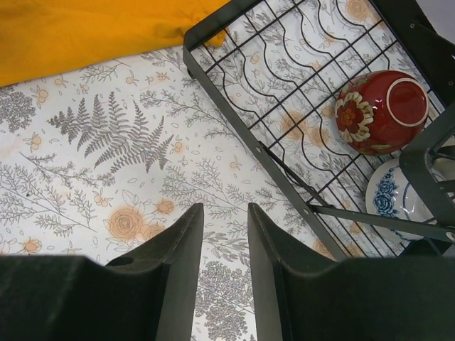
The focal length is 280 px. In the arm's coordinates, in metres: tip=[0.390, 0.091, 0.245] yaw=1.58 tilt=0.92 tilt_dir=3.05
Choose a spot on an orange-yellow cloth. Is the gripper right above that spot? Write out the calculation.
Orange-yellow cloth: at (50, 37)
Going straight down, the gripper lands at: (205, 194)
Offset right in the picture: about -0.195 m
Offset up in the picture: about 0.198 m
Picture right, in the arm's axes = (cos(yaw), sin(yaw)) = (cos(1.58), sin(1.58)) = (-0.009, 1.000)
Picture up, in the arm's axes = (-sin(yaw), cos(yaw)) = (-1.000, -0.009)
Move = offset right * picture right + offset up * picture up = -0.195 * (-0.009, 1.000) + 0.198 * (-1.000, -0.009) = (-0.196, -0.197) m
New position = tip + move = (0.390, 0.091) + (-0.196, -0.197) = (0.194, -0.106) m
Length of the move = sqrt((-0.196)^2 + (-0.197)^2) = 0.278 m
Lined up (within 0.02 m)? 0.278 >= 0.02, so no
